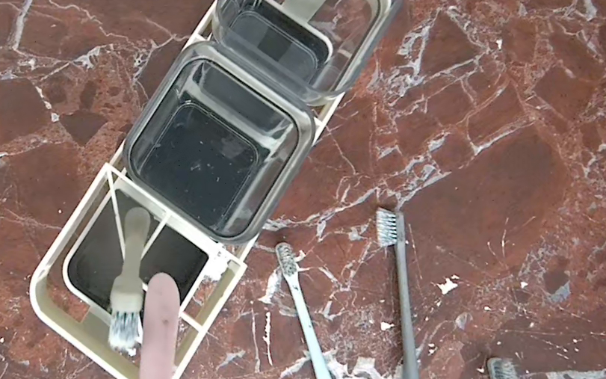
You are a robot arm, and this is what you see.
- How much farther into the scene does the surface at 570,315 lie than the surface at 200,364, in mm?
- 80 mm
- How much farther into the scene does the surface at 542,142 lie than the surface at 221,54, in mm?
- 165 mm
- How much farther into the scene does the surface at 447,153 lie than the surface at 143,195, in mm?
- 166 mm
- What's the depth to the surface at 534,281, in mm?
- 412 mm
